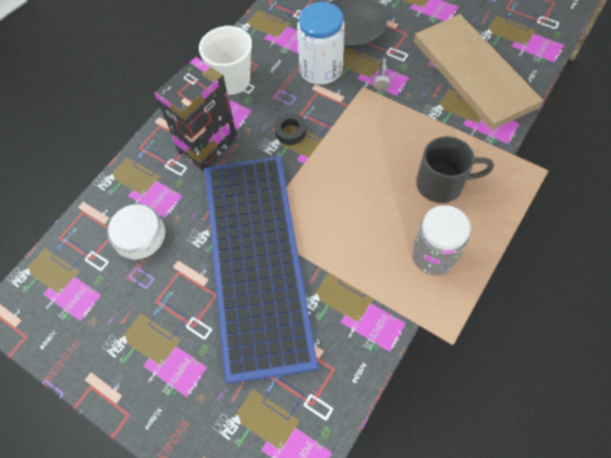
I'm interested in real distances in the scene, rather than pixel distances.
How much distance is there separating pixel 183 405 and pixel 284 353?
156mm

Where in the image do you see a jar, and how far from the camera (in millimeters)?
(440, 239), 755 millimeters

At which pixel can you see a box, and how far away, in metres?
(198, 113), 0.831 metres

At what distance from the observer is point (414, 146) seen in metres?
0.949

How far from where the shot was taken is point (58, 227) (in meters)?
0.898

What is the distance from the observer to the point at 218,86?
831mm

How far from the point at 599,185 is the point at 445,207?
47.85 inches

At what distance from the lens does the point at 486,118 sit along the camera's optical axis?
0.956 metres

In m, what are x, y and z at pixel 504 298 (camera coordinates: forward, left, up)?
(1.605, -0.556, -0.194)

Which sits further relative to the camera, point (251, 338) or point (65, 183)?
point (65, 183)

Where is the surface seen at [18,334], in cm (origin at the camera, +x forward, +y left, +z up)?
(81.8, 43.1, -15.9)

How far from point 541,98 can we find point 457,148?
206 millimetres

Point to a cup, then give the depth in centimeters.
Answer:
(228, 52), 100.7 centimeters

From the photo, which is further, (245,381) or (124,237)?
(124,237)

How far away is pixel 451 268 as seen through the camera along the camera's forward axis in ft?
2.719

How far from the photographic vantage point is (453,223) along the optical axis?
76.6 cm

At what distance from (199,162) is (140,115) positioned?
113.9 centimetres

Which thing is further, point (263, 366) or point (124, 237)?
point (124, 237)

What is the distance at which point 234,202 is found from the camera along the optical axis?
2.921ft

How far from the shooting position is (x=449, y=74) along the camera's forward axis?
99.5 centimetres
